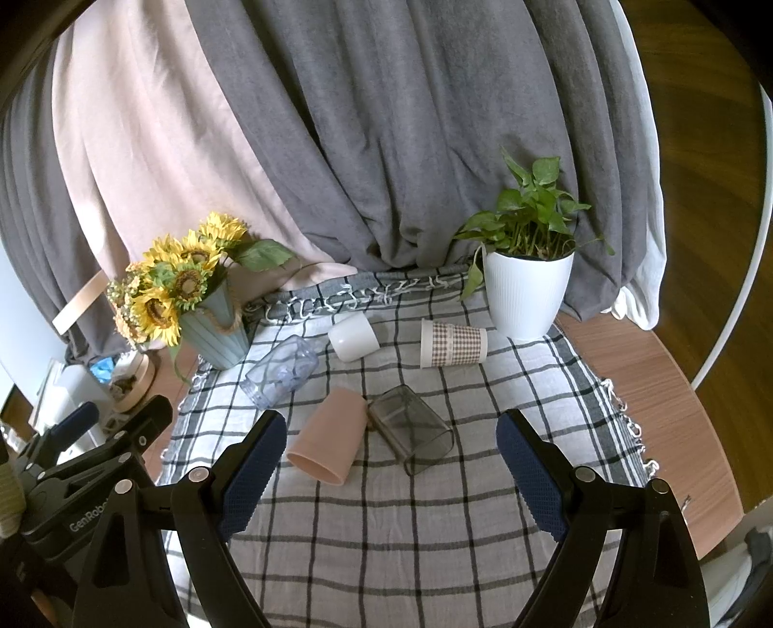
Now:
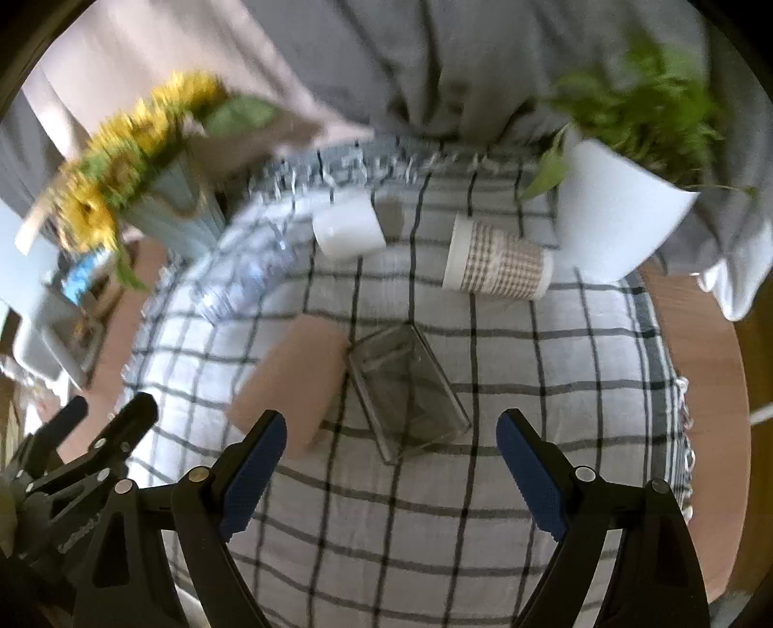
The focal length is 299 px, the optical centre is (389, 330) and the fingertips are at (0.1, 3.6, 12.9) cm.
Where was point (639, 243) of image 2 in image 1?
[544, 305]
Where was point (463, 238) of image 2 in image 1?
[428, 332]
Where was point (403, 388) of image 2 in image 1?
[406, 430]
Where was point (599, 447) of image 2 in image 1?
[550, 438]
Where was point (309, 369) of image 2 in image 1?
[345, 420]
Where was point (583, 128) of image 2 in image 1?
[488, 245]
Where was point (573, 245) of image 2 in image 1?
[503, 323]
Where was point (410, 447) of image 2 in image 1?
[418, 465]
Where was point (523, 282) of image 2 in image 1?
[470, 352]
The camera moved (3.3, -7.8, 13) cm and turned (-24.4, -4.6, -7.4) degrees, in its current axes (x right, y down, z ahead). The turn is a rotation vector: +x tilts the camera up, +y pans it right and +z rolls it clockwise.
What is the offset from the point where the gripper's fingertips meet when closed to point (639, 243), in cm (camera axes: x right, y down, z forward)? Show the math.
Match in image 1: (544, 305)
Lens distortion: too large to triangulate
Depth by eye ≈ 19.1 cm
Right of the camera ≈ 22.7 cm
Down from the camera ≈ -8.0 cm
Offset = (right, down, depth) - fingertips = (22.7, -8.0, 19.1) - (0.1, 3.6, 12.9) = (22.6, -11.6, 6.2) cm
Between the fingers? no
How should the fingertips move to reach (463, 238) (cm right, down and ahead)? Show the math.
Match in image 1: (428, 332)
Lens distortion: too large to triangulate
Depth by eye ≈ 22.8 cm
Right of the camera ≈ 6.0 cm
Down from the camera ≈ -7.4 cm
Offset = (right, down, depth) - fingertips = (6.0, -7.4, 22.8) - (0.1, 3.6, 12.9) = (5.9, -11.0, 9.9) cm
Between the fingers? no
